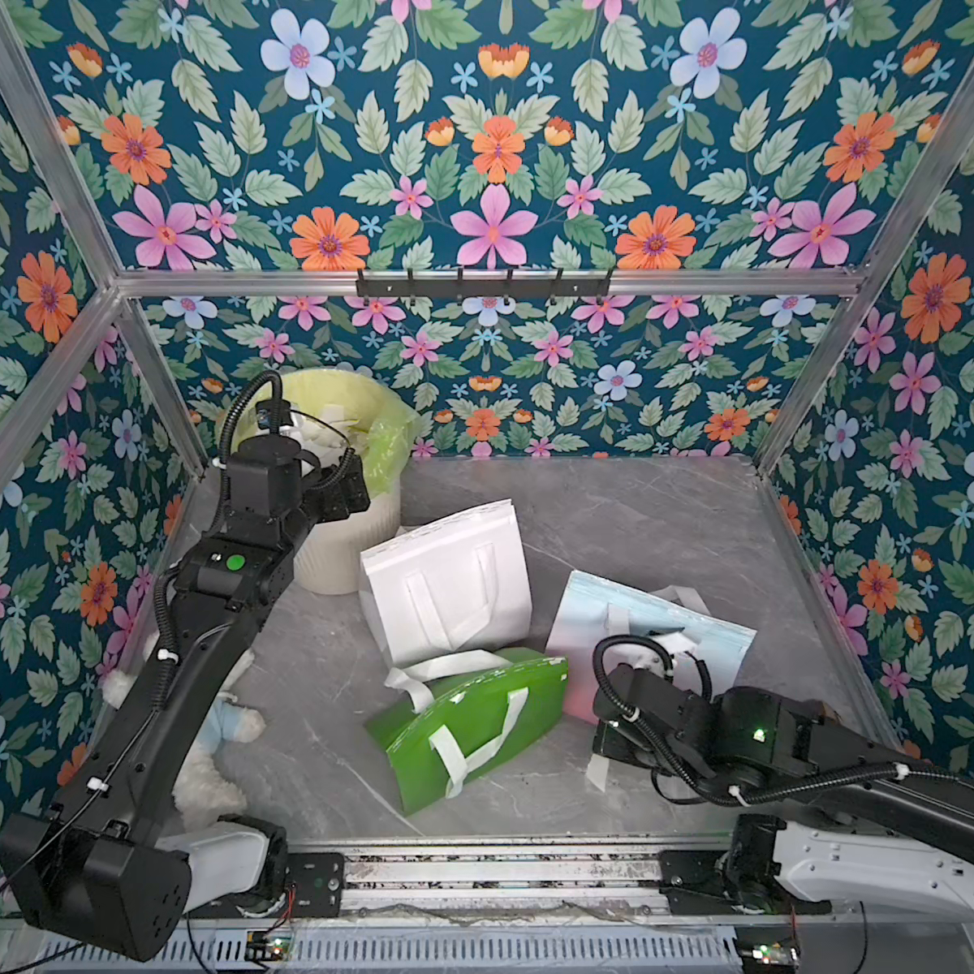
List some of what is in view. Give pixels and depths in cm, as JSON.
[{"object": "black hook rack", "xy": [410, 288], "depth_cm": 93.5}]
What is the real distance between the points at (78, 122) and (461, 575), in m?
0.791
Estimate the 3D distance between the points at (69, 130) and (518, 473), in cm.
88.6
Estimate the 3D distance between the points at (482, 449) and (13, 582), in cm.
82.2
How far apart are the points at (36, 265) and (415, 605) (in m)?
0.693
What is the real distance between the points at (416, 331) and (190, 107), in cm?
44.0
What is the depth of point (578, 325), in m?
1.034
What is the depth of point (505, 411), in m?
1.176
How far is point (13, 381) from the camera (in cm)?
76.7
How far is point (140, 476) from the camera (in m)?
1.079
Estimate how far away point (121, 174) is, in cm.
83.5
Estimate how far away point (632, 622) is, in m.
0.765
